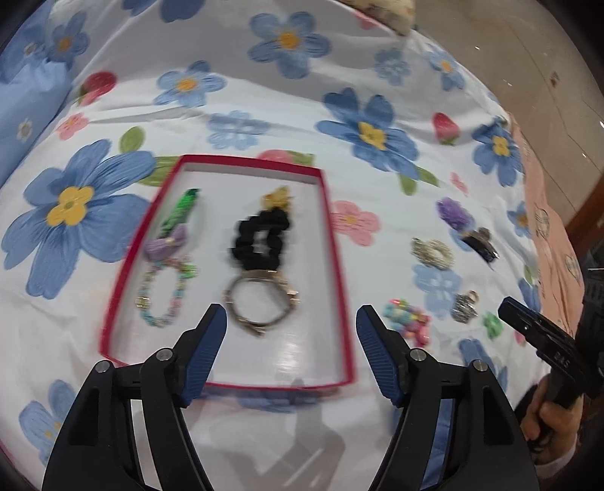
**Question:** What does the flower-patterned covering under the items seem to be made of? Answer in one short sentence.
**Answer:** It seems to be made of fabric.

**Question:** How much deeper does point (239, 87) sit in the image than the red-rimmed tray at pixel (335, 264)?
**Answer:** It's 6.0 inches deeper.

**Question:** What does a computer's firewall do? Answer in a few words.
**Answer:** Blocks unwanted network traffic

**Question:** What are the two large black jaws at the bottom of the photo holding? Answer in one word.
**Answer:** Nothing

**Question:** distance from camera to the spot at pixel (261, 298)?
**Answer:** Roughly 8.7 inches from the viewpoint.

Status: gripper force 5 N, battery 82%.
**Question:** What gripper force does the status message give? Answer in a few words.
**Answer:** 5 N

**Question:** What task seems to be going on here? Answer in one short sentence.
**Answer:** Small accessories seem to be getting sorted or moved between the bed and a tray.

